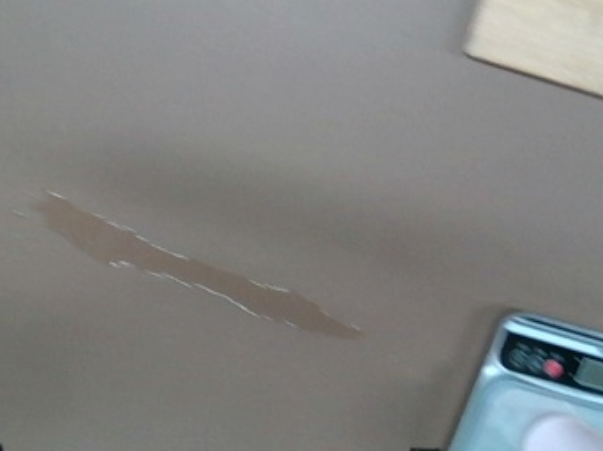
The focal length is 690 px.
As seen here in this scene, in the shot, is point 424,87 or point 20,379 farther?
point 20,379

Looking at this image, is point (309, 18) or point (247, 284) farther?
point (247, 284)

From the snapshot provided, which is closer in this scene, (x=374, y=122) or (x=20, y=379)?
(x=374, y=122)

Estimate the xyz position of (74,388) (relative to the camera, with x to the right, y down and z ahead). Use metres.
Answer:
(-0.193, 0.139, 0.574)

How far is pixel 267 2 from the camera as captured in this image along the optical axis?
0.501 metres

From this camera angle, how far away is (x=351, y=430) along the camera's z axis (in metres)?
0.598

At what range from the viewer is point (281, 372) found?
1.903 feet

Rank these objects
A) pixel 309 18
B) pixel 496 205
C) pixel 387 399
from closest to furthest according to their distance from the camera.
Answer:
pixel 309 18 < pixel 496 205 < pixel 387 399

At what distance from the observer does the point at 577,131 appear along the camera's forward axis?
540mm

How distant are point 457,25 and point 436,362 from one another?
0.896 feet

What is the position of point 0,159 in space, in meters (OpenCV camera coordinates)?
(-0.236, -0.052, 0.519)

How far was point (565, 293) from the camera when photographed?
1.886ft

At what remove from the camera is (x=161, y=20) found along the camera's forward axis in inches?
19.68

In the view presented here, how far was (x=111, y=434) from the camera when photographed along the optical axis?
23.11 inches

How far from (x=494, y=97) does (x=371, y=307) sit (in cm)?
19.2

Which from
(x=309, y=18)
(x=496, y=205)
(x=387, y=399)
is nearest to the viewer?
(x=309, y=18)

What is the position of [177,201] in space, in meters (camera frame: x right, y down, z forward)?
(-0.099, -0.019, 0.537)

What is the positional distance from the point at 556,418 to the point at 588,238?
145mm

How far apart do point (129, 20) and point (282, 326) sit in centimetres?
27.2

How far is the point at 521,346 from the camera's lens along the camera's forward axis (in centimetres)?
56.4

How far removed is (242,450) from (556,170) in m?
0.350

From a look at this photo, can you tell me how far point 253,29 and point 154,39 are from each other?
7.5cm

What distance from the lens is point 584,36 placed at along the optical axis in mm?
515
